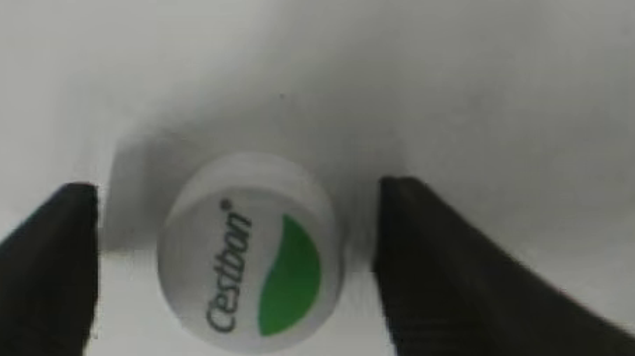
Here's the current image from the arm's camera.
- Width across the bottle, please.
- 3.0 centimeters.
